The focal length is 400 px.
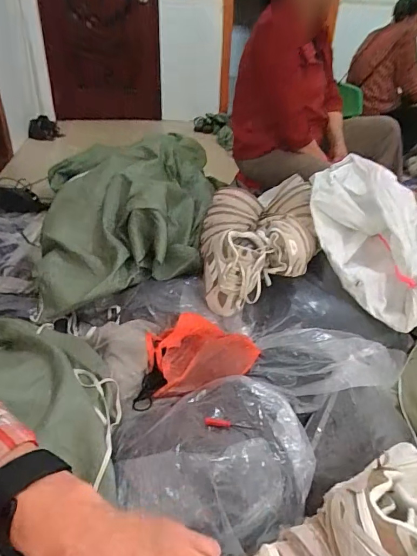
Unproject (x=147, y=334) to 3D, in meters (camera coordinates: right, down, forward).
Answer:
(-0.147, 0.138, 0.980)

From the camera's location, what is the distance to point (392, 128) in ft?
5.16

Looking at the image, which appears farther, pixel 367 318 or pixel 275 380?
pixel 367 318

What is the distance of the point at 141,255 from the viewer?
1136 millimetres

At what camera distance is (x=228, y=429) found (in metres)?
0.76

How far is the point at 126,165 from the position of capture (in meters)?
1.32

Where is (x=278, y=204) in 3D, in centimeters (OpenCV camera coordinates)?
(22.1, -23.0, 126.7)

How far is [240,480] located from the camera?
2.223ft

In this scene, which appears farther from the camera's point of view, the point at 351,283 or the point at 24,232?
the point at 24,232

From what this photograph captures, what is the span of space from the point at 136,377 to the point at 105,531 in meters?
0.67

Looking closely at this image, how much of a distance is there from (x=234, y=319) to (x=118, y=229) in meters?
0.42

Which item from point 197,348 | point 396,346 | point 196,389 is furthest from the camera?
point 396,346

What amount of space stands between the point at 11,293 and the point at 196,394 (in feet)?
2.03

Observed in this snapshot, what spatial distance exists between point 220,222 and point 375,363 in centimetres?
56.7

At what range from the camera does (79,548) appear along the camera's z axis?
23.8 cm

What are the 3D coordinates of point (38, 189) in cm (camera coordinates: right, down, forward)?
(-78.1, -40.7, 185.1)

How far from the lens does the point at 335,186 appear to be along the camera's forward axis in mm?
1151

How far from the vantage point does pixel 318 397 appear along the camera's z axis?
0.90 metres

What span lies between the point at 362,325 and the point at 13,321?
0.89 meters

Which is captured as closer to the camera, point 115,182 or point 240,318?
point 240,318

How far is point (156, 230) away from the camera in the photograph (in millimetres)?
1133

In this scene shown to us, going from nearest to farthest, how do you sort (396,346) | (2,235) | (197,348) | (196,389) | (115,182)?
1. (196,389)
2. (197,348)
3. (396,346)
4. (115,182)
5. (2,235)

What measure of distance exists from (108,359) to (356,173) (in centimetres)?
91.2
